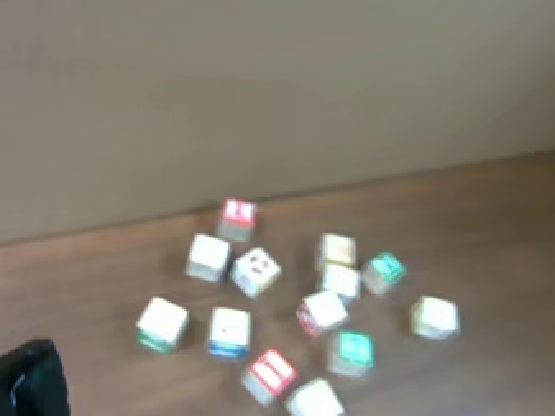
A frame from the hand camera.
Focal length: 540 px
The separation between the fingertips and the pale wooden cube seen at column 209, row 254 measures 17 inches.
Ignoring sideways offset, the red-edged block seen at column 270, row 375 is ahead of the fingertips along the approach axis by 10 inches.
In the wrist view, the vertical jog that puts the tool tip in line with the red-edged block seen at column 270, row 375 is 11 inches down.
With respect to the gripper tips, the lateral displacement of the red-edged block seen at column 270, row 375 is 2 inches to the left.
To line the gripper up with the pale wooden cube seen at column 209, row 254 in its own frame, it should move 4 inches to the left and 8 inches down.
